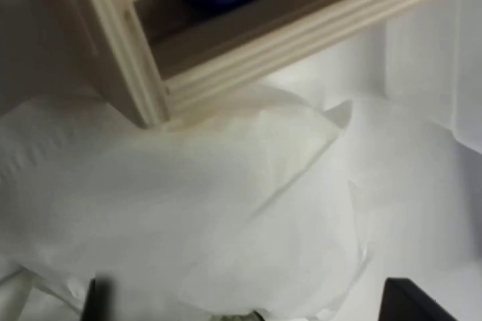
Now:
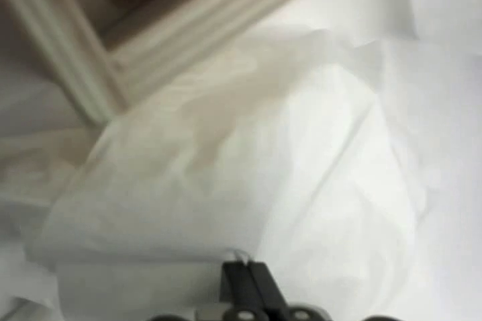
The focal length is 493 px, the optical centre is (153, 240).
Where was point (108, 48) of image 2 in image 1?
[163, 77]
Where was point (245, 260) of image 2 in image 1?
moved
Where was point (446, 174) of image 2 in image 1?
[396, 214]
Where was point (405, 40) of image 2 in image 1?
[378, 98]
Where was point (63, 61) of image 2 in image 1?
[133, 80]
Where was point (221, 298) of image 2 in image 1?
moved
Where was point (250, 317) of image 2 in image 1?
on the gripper
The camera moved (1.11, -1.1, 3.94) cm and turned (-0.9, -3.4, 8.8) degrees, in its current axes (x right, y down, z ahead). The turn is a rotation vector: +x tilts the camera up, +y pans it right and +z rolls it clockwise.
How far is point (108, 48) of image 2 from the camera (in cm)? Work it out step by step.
In image 1: (163, 77)
Lens distortion: small
With the camera's turn undone = (163, 77) rotated by (0.9, 3.4, -8.8) degrees = (166, 66)
Shift in x = 166 - 108 = 58 px
Pixels from centre = 166 - 153 = 13 px
Depth = (focal length × move right - pixels from centre × move ahead) / shift = (493 × 1.11 - 13 × 3.94) / 58 = (547.23 - 51.22) / 58 = 496.01 / 58 = 8.6 cm
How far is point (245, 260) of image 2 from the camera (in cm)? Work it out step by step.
In image 1: it moved, so can't triangulate
Depth by eye ≈ 16.8 cm
